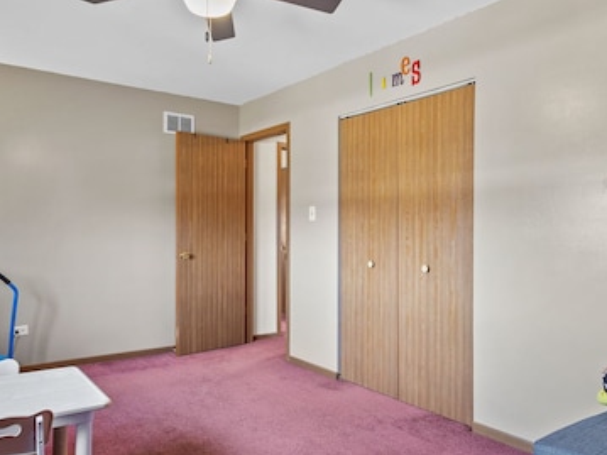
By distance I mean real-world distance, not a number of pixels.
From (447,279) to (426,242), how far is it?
0.31 metres

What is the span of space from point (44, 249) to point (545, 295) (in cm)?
401

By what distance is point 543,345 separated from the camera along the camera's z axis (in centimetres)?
273

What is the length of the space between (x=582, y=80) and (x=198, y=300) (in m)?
3.83

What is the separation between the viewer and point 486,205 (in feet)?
9.99

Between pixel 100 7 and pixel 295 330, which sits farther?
pixel 295 330

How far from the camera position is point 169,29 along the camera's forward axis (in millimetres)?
3422

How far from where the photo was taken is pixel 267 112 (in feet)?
16.6

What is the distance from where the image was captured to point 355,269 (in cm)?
403

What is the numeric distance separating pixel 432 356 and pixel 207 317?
255cm

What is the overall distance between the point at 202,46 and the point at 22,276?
2507 mm

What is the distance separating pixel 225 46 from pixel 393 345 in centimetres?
261

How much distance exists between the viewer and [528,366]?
2798mm

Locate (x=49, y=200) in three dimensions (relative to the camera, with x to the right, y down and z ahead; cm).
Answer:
(-229, -24, 435)

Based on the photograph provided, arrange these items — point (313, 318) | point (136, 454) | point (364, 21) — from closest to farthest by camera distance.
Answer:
point (136, 454) → point (364, 21) → point (313, 318)

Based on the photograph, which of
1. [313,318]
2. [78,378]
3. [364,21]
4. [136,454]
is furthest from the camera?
[313,318]

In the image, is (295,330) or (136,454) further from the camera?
(295,330)

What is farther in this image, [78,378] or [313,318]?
[313,318]

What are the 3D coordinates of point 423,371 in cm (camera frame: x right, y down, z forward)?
(86, 104, 344)

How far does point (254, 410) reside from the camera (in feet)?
11.2

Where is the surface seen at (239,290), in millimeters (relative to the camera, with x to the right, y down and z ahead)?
(-716, 702, 5327)

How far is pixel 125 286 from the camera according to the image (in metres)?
4.74

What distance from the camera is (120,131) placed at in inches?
186
